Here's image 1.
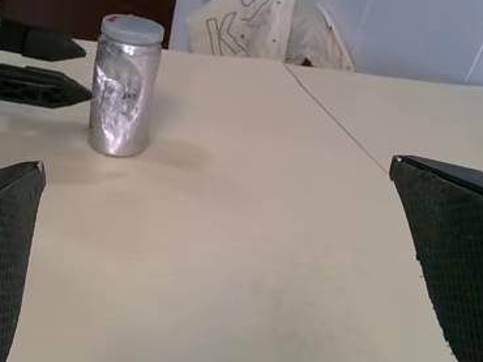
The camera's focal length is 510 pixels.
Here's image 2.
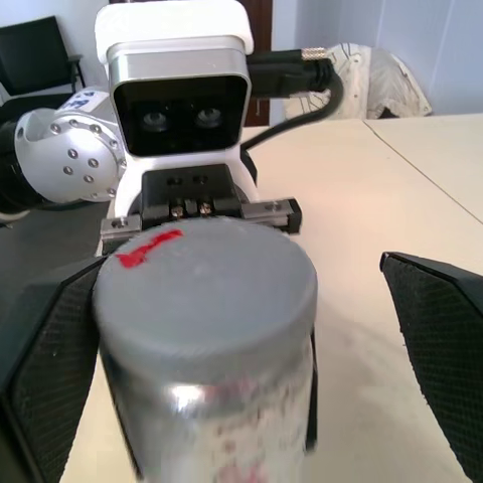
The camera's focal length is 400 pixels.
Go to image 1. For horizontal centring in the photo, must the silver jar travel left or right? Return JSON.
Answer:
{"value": "right"}
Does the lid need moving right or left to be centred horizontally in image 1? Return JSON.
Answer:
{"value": "right"}
